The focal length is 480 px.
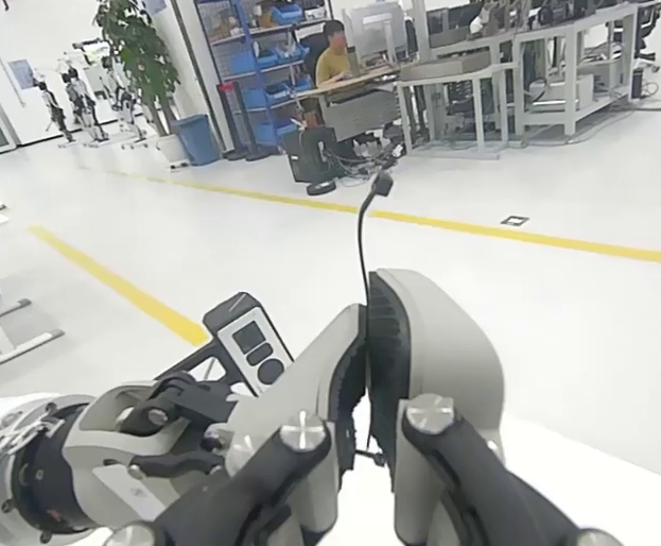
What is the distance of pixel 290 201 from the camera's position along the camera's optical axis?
3.911 metres

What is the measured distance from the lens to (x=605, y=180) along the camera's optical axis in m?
2.825

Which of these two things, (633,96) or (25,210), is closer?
(633,96)

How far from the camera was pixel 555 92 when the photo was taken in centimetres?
367.0

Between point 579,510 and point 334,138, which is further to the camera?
point 334,138

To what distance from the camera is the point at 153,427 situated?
0.661 feet

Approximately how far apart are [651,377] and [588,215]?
1.303m

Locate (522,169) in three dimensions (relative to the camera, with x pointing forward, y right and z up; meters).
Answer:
(3.309, 1.383, 0.726)

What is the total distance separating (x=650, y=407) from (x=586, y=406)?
0.173 m

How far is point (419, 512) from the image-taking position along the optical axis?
0.278ft

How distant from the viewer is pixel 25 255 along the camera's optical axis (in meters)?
4.117

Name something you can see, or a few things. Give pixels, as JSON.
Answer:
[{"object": "thin black plastic strip", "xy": [361, 233]}]

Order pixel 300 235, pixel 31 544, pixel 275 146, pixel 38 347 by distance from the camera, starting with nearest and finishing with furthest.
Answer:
pixel 31 544, pixel 38 347, pixel 300 235, pixel 275 146

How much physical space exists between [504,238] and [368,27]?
8.774ft

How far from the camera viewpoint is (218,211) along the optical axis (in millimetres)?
4105

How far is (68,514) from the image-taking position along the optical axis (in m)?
0.230

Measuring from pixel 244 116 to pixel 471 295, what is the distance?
13.440 ft

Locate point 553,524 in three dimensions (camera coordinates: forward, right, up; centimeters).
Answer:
(6.9, 3.5, -3.9)
